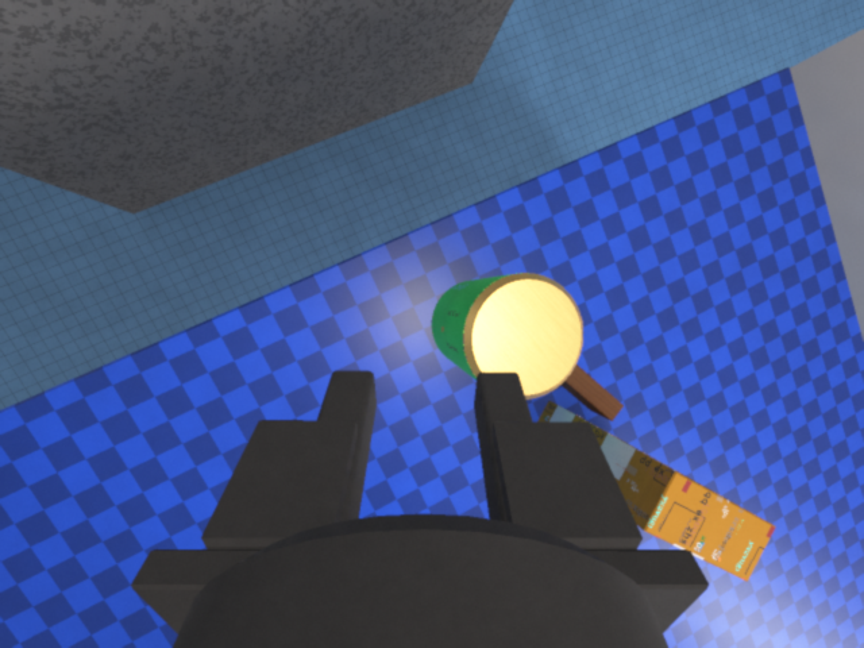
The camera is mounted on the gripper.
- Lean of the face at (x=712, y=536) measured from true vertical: 90°
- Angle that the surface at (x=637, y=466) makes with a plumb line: 0°
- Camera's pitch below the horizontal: 79°
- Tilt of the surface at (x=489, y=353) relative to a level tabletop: 0°
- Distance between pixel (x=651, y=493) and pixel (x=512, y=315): 0.125 metres
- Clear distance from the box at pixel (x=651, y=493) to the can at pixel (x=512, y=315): 0.064 metres
